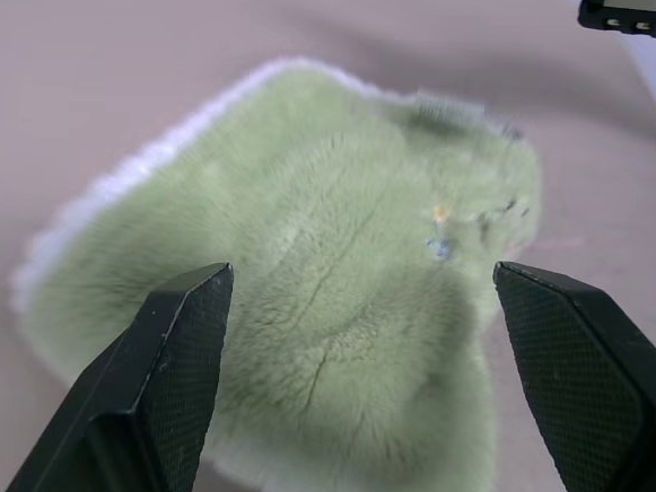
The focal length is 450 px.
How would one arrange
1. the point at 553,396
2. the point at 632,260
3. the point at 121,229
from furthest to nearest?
the point at 632,260 → the point at 121,229 → the point at 553,396

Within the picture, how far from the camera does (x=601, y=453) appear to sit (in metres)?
0.066

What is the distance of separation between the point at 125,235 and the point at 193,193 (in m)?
0.022

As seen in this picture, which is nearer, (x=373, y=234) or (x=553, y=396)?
(x=553, y=396)

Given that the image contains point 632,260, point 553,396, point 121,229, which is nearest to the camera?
point 553,396

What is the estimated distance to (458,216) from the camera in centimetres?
14.5

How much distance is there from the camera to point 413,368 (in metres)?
0.107

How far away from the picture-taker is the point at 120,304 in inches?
3.90

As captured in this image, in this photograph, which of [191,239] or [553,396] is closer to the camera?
[553,396]

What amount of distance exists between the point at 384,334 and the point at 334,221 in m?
0.036

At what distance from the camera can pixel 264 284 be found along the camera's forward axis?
0.111 metres

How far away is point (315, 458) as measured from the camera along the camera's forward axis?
9.2 cm

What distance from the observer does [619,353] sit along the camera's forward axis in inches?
2.52

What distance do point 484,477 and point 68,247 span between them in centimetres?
11.2

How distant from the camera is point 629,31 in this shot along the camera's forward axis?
16.1 cm

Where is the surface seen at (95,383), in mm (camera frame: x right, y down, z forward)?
(-32, 19, 61)

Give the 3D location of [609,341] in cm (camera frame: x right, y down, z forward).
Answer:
(4.2, 1.4, 6.6)

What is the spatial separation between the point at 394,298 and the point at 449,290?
17 millimetres

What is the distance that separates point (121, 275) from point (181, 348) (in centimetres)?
4.1

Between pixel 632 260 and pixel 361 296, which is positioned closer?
pixel 361 296

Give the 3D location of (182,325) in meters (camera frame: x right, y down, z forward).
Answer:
(-0.023, 0.013, 0.072)

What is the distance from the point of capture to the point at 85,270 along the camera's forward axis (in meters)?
0.101

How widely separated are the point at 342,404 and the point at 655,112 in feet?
1.219
